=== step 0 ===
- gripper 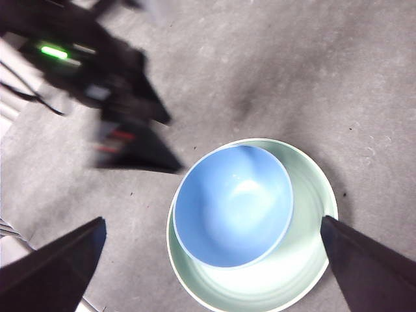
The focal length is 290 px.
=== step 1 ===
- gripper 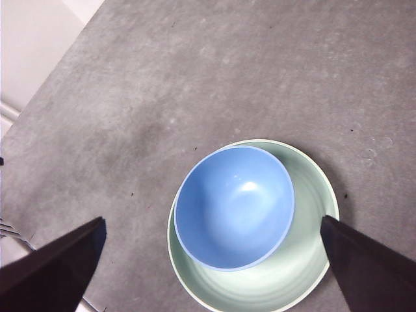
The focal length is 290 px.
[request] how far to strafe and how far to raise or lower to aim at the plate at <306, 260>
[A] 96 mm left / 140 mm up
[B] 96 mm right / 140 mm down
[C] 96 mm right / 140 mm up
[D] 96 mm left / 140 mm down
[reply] B
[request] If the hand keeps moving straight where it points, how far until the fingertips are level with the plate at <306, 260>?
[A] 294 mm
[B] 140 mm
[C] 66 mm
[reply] B
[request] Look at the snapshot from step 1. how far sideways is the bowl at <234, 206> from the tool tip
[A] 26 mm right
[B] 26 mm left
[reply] A
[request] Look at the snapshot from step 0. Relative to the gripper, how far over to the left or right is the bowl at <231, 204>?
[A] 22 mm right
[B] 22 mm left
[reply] A
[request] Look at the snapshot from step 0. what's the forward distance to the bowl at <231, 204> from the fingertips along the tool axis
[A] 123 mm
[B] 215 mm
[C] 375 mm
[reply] B
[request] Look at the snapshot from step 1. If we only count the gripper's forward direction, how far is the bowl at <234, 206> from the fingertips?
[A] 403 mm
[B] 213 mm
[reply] B
